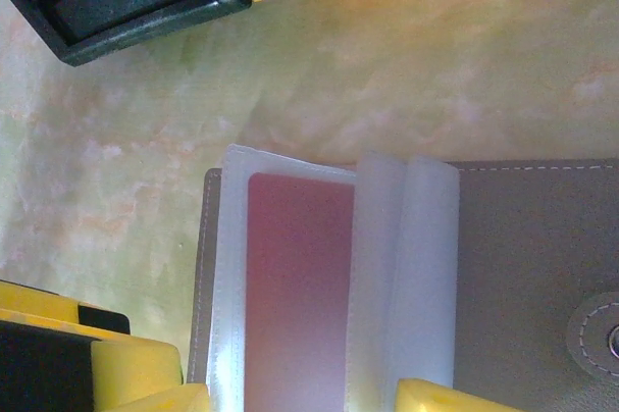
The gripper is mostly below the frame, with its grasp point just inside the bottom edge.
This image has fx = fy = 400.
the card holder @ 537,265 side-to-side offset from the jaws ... 0.069 m right
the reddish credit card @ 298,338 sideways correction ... 0.001 m left
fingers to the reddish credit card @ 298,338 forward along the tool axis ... 0.009 m
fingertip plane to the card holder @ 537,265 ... 0.032 m
